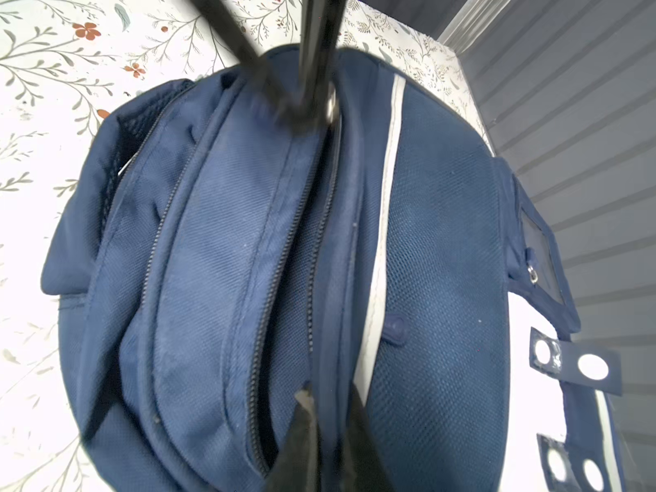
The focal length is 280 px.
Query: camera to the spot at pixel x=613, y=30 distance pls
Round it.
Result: 0.39 meters
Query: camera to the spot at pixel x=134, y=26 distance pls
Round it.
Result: 0.26 meters
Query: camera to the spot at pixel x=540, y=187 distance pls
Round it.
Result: 0.47 meters
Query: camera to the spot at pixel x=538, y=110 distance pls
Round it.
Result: 0.48 meters
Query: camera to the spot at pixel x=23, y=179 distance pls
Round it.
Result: 0.19 meters
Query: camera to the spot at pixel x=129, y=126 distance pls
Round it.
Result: 0.17 meters
